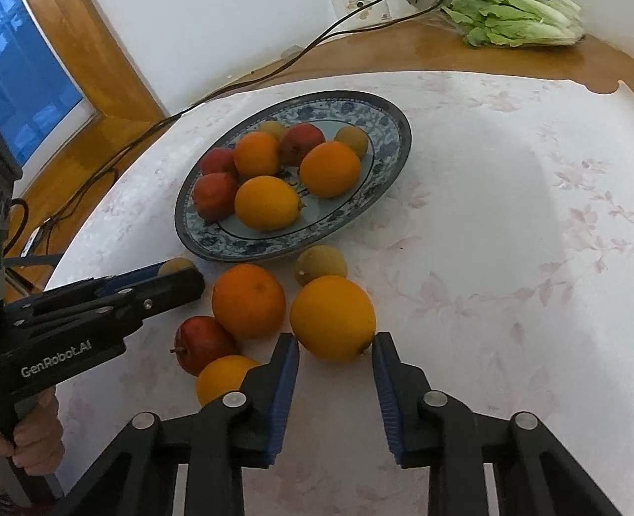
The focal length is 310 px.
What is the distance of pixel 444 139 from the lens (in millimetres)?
189

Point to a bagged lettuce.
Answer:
(518,15)

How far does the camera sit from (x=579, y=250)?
11.3 cm

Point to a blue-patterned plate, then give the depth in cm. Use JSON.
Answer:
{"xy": [386, 167], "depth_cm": 17.3}

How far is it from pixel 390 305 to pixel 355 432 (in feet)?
0.196

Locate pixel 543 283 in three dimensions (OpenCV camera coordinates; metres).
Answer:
(0.104, 0.012, 0.114)

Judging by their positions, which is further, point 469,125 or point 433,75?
point 433,75

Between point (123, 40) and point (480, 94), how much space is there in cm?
51.0

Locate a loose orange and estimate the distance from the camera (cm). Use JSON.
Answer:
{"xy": [332, 318], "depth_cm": 11.3}

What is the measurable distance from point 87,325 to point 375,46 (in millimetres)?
445

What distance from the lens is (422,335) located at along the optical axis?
0.125 metres

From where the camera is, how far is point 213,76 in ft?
1.409

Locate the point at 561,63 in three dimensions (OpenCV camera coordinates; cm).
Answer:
(28.5, -23.6, 21.9)

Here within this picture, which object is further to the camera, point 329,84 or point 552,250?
point 329,84

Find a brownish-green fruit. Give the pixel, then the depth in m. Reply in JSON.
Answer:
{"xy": [320, 264], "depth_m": 0.140}

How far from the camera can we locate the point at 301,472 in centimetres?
10.8

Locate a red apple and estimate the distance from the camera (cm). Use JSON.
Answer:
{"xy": [204, 343], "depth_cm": 12.9}

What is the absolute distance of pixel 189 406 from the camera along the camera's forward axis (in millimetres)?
141

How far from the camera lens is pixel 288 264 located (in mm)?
170

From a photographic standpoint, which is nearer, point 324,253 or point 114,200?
point 324,253

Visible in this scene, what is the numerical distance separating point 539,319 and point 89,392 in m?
0.290

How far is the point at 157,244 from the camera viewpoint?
230 mm
